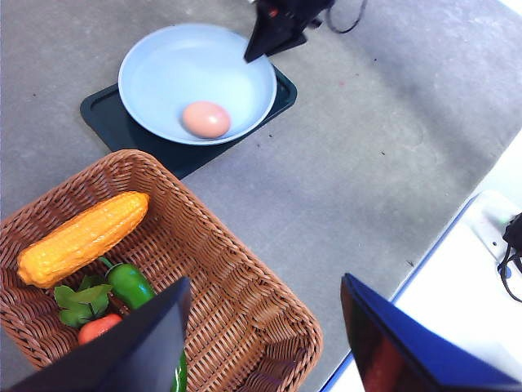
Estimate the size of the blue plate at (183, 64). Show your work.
True size ≈ 21.1 cm
Edge pixels: (118, 79), (276, 89)
Size in the image = √((276 - 118)² + (89 - 79)²) = 158 px
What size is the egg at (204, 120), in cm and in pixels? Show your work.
True size ≈ 6.3 cm
Edge pixels: (182, 120), (230, 120)
Size in the image = 230 - 182 = 48 px
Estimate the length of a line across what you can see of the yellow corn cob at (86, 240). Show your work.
True size ≈ 4.5 cm
Edge pixels: (72, 218), (97, 256)
Size in the image = √((97 - 72)² + (256 - 218)²) = 45 px
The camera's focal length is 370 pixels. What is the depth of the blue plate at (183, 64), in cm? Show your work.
Distance = focal length · true size / size in the image = 370 · 21.1 / 158 = 49.4 cm
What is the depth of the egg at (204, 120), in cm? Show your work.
Distance = focal length · true size / size in the image = 370 · 6.3 / 48 = 48.6 cm
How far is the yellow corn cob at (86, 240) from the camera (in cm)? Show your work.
Distance = focal length · true size / size in the image = 370 · 4.5 / 45 = 37.0 cm
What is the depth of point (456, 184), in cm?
54.3
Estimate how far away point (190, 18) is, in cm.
59.8
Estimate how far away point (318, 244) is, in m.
0.460
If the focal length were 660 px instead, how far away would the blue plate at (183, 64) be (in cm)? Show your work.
Distance = focal length · true size / size in the image = 660 · 21.1 / 158 = 88.1 cm
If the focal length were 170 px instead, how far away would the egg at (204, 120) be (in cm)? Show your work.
Distance = focal length · true size / size in the image = 170 · 6.3 / 48 = 22.3 cm
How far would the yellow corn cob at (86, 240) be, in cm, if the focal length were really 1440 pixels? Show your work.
Distance = focal length · true size / size in the image = 1440 · 4.5 / 45 = 144.0 cm
